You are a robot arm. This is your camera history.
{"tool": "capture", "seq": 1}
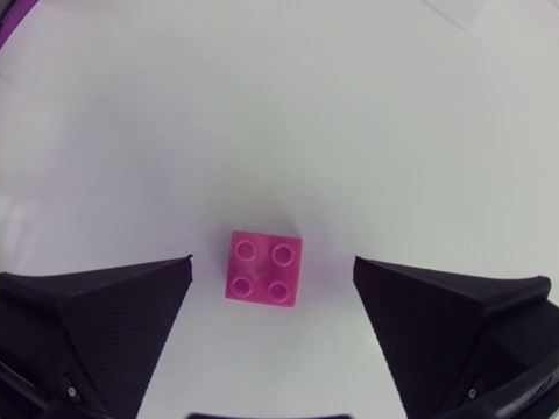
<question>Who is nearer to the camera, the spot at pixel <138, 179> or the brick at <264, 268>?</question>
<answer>The brick at <264, 268>.</answer>
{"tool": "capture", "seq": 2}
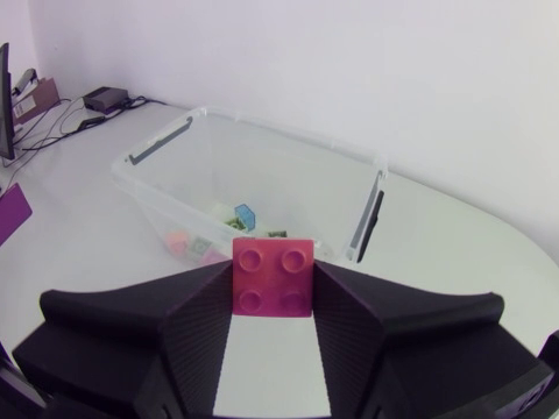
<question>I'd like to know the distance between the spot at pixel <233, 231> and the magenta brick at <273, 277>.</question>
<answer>Approximately 11.0 centimeters.</answer>
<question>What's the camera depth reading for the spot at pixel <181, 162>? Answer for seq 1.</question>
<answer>Approximately 14.1 centimeters.</answer>
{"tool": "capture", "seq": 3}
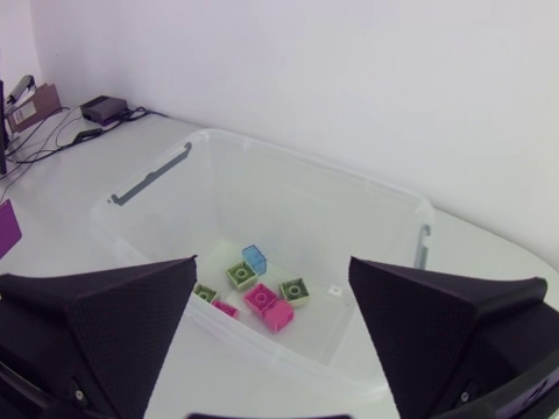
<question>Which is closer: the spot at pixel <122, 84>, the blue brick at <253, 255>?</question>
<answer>The blue brick at <253, 255>.</answer>
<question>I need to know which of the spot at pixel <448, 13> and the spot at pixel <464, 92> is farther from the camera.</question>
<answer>The spot at pixel <464, 92>.</answer>
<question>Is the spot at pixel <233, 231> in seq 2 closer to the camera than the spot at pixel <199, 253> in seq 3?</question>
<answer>Yes.</answer>
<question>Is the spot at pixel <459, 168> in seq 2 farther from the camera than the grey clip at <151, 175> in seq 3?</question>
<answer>Yes.</answer>
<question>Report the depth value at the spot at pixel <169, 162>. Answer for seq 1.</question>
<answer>Approximately 14.1 centimeters.</answer>
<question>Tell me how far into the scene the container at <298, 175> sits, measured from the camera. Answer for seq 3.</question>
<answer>Approximately 28.6 centimeters.</answer>
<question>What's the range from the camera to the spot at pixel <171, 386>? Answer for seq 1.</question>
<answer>Approximately 12.7 centimeters.</answer>
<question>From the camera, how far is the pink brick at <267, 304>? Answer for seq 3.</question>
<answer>Approximately 31.5 centimeters.</answer>
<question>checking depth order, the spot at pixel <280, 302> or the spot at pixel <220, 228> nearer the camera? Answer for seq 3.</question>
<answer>The spot at pixel <280, 302>.</answer>
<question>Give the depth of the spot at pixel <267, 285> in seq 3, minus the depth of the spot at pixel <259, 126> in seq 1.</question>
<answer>21.3 centimeters.</answer>
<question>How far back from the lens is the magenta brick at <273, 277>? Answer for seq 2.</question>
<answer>Approximately 9.8 centimeters.</answer>
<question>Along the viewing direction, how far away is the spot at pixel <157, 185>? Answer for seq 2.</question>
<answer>Approximately 33.7 centimeters.</answer>
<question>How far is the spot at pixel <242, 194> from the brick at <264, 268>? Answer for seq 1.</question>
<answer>Approximately 4.2 centimeters.</answer>
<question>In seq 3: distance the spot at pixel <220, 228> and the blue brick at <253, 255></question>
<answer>Approximately 7.7 centimeters.</answer>
